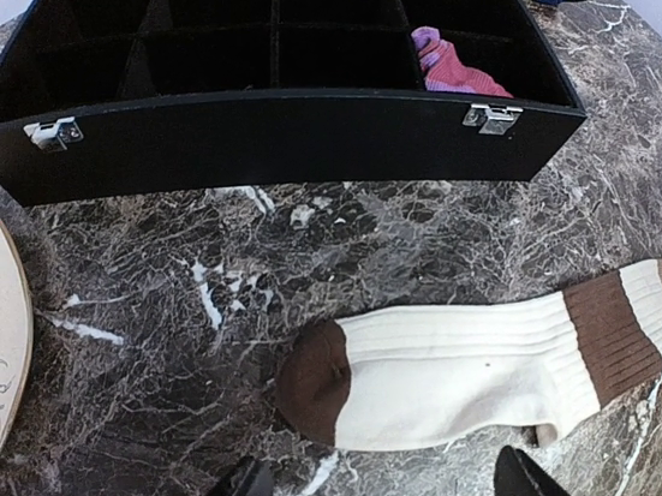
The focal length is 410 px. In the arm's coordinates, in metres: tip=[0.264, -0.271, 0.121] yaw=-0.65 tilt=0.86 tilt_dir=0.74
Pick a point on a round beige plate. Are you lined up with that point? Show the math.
Round beige plate: at (15, 291)
Going straight down, the gripper lands at: (337, 450)
Offset right in the image ≈ -0.181 m
Offset up in the image ≈ 0.062 m
Image right, in the arm's axes = (cos(yaw), sin(yaw)) = (cos(-0.65), sin(-0.65)) = (0.796, -0.605)
Image up, in the arm's axes = (-sin(yaw), cos(yaw)) = (0.605, 0.796)
Move = offset right × image right + offset up × image up = -0.181 × (0.796, -0.605) + 0.062 × (0.605, 0.796) = (-0.107, 0.159) m
New position = tip + move = (0.264, -0.271) + (-0.107, 0.159) = (0.157, -0.112) m
Length of the move = √((-0.107)² + 0.159²) = 0.192 m
Lined up (within 0.02 m)? 0.192 ≥ 0.02, so no
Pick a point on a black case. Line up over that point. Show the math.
Black case: at (150, 79)
Going straight down, the gripper lands at: (337, 450)
Offset right in the image ≈ -0.131 m
Offset up in the image ≈ 0.208 m
Image right, in the arm's axes = (cos(yaw), sin(yaw)) = (cos(-0.65), sin(-0.65)) = (0.796, -0.605)
Image up, in the arm's axes = (-sin(yaw), cos(yaw)) = (0.605, 0.796)
Move = offset right × image right + offset up × image up = -0.131 × (0.796, -0.605) + 0.208 × (0.605, 0.796) = (0.022, 0.245) m
New position = tip + move = (0.264, -0.271) + (0.022, 0.245) = (0.286, -0.026) m
Length of the move = √(0.022² + 0.245²) = 0.246 m
Lined up to begin with (within 0.02 m)? 0.246 ≥ 0.02, so no
